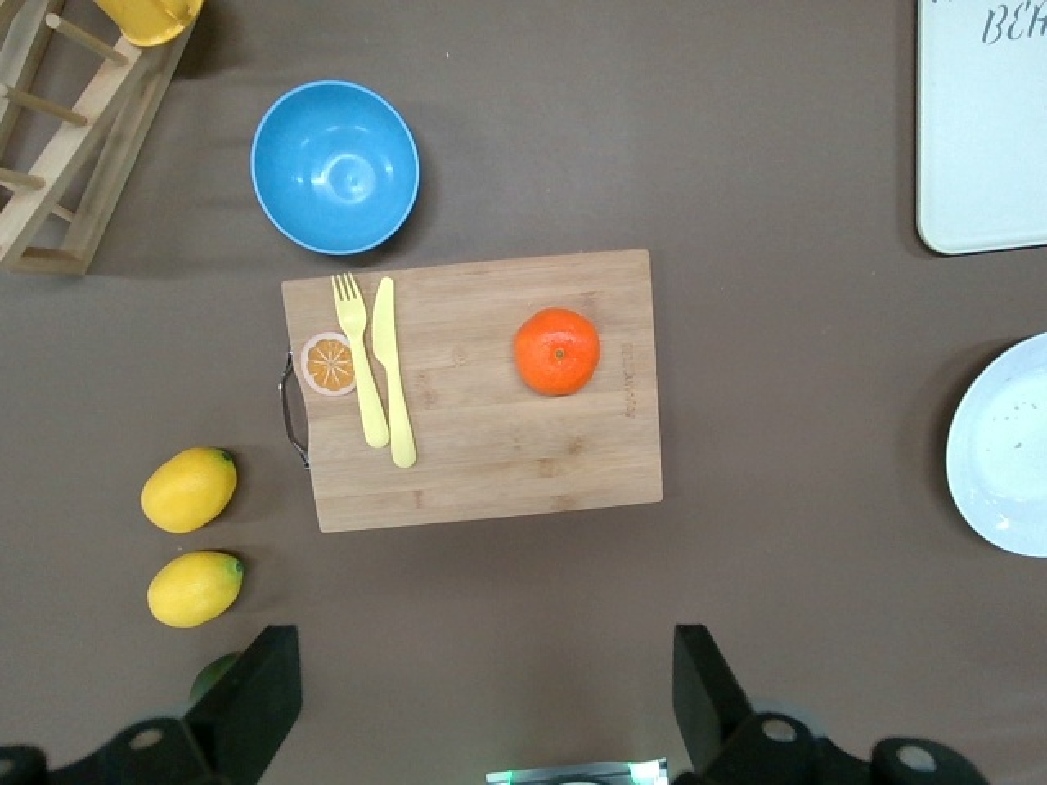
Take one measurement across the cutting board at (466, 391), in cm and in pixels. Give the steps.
Real size ≈ 32.3 cm
Endpoints: (304, 405), (655, 375)
Size in pixels = √((655 - 304)² + (405 - 375)²) = 352 px
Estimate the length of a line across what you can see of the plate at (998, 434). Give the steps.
Real size ≈ 18.2 cm
Endpoints: (996, 360), (996, 543)
Size in pixels = 543 - 360 = 183 px
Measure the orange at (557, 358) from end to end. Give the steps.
Real size ≈ 7.3 cm
Endpoints: (557, 308), (557, 394)
Size in pixels = 394 - 308 = 86 px
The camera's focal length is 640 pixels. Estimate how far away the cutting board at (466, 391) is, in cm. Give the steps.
Distance = focal length · real size / size in pixels = 640 · 32.3 / 352 = 58.7 cm
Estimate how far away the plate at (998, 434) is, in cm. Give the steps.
Distance = focal length · real size / size in pixels = 640 · 18.2 / 183 = 63.7 cm
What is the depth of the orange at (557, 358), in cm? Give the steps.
Distance = focal length · real size / size in pixels = 640 · 7.3 / 86 = 54.3 cm
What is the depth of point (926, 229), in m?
0.580
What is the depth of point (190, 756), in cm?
9.9
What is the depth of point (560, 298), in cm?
57.2
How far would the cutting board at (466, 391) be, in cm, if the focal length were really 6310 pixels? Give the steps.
Distance = focal length · real size / size in pixels = 6310 · 32.3 / 352 = 579.0 cm
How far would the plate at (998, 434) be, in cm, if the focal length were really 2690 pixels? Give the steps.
Distance = focal length · real size / size in pixels = 2690 · 18.2 / 183 = 267.5 cm
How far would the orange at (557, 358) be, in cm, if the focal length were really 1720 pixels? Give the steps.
Distance = focal length · real size / size in pixels = 1720 · 7.3 / 86 = 146.0 cm
